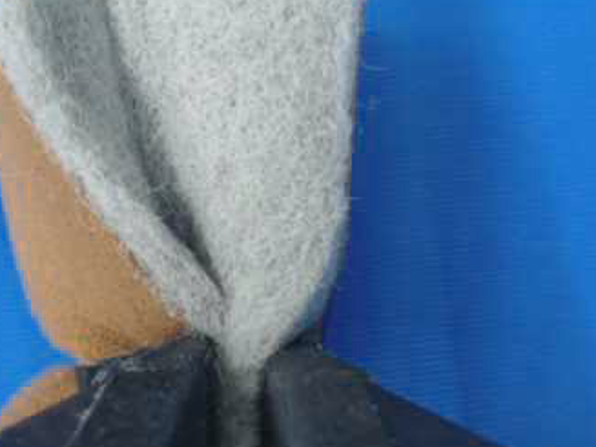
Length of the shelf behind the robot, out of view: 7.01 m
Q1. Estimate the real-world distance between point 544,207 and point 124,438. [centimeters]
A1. 9.6 centimeters.

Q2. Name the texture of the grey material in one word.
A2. Fuzzy

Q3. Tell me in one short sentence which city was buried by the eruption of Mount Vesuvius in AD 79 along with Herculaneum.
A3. Pompeii was buried by the eruption along with Herculaneum.

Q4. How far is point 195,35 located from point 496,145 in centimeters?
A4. 4.9 centimeters.

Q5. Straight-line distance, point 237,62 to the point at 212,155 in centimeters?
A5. 1.3 centimeters.

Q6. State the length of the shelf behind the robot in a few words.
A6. 7.01 m

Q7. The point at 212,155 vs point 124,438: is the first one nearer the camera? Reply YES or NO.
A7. NO.

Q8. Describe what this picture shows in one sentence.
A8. A close-up of fuzzy grey fabric pinched together at the bottom between dark gripper fingers, with an orange-brown item beside it and a bright blue surface behind.

